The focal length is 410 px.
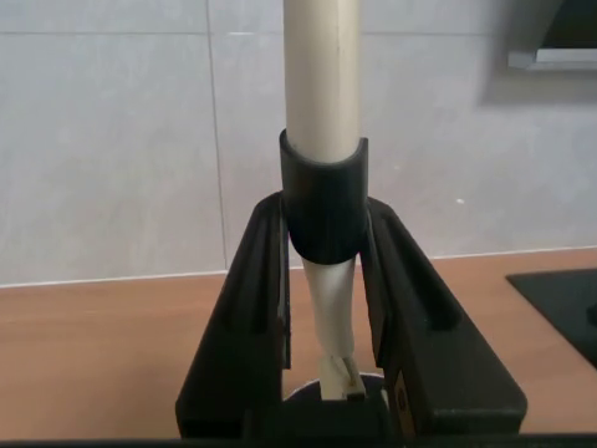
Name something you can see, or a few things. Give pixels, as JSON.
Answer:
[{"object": "knife", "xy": [320, 112]}, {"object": "blade", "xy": [335, 336]}]

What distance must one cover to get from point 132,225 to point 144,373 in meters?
0.279

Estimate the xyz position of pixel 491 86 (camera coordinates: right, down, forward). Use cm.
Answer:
(33.4, -23.7, 70.7)

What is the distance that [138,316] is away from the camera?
64.1 cm

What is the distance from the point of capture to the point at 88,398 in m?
0.498

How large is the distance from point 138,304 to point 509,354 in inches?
23.35

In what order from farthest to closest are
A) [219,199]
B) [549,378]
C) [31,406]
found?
1. [219,199]
2. [549,378]
3. [31,406]

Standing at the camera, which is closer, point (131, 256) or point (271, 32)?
point (271, 32)

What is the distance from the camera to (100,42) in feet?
1.887

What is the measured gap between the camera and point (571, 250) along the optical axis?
2.966ft

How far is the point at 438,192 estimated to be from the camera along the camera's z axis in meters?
0.791

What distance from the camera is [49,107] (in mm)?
602

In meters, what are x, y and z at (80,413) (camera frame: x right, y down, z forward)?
(-0.261, 0.227, 0.477)

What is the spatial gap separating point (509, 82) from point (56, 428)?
84.1 centimetres

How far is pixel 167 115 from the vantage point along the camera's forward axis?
2.089 feet

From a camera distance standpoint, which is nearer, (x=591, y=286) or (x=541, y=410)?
(x=541, y=410)

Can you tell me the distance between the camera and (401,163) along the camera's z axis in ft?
2.448

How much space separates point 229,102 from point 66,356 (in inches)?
17.38
